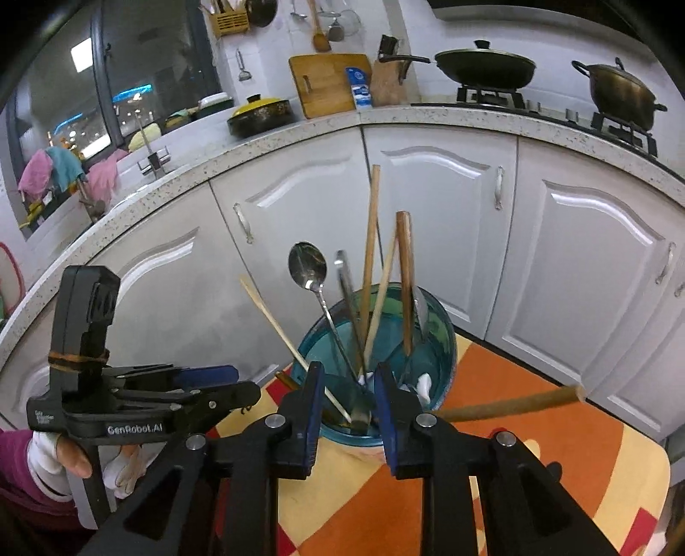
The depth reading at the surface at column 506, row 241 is 55.8 cm.
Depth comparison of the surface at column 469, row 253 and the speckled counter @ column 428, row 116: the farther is the surface at column 469, row 253.
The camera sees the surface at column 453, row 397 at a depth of 27.0 cm.
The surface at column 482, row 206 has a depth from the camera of 55.4 cm.
